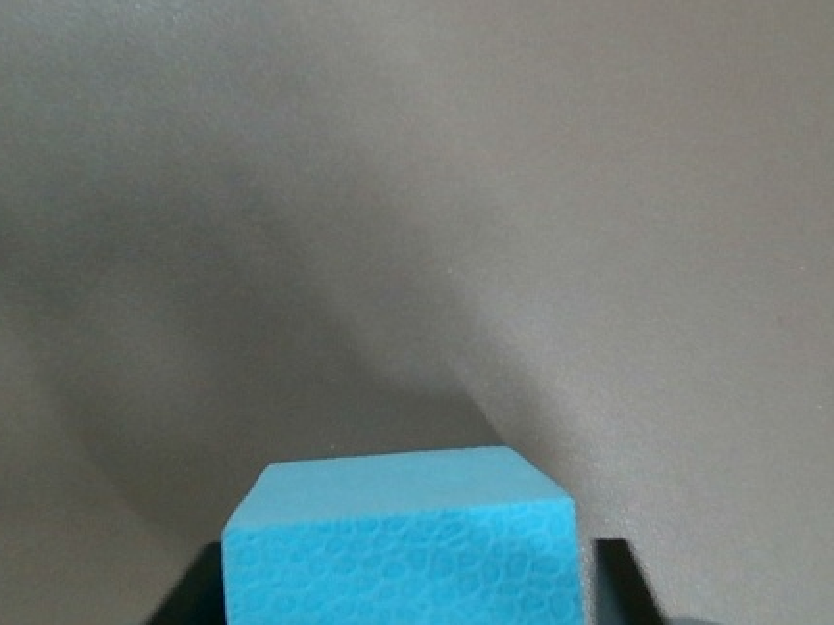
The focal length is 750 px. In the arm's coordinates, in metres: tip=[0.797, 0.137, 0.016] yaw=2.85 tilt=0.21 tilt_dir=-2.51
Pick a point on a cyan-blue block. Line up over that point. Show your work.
Cyan-blue block: pixel (404, 606)
Spot straight below the gripper: (420, 562)
Error right in the picture ≈ -0.006 m
Error up in the picture ≈ 0.006 m (measured in the arm's xy plane; from this camera angle, the point appears below the landing spot)
Picture right, in the arm's axes = (cos(yaw), sin(yaw)) = (cos(2.85), sin(2.85)) = (-0.958, 0.287)
Picture up, in the arm's axes = (-sin(yaw), cos(yaw)) = (-0.287, -0.958)
Move = error right × picture right + error up × picture up = -0.006 × (-0.958, 0.287) + 0.006 × (-0.287, -0.958) = (0.004, -0.007) m
Goal = tip + move = (0.797, 0.137) + (0.004, -0.007) = (0.801, 0.130) m
Length of the move = √(0.004² + (-0.007)²) = 0.008 m
Already lined up (within 0.02 m)? 0.008 < 0.02, so yes
